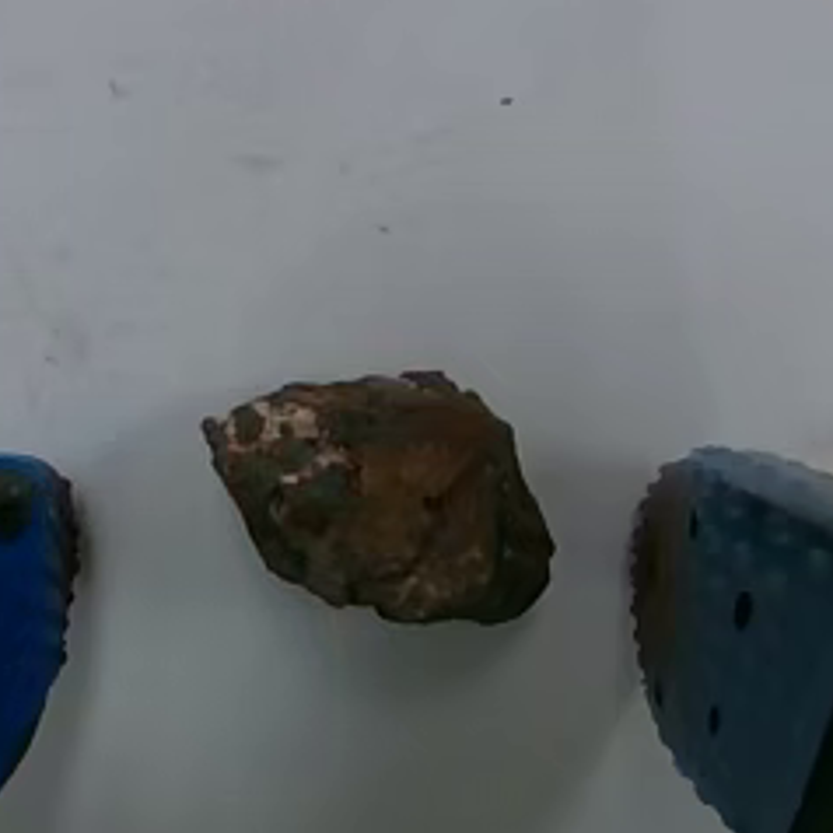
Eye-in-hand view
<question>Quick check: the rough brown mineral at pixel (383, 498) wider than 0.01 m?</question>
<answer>Yes</answer>
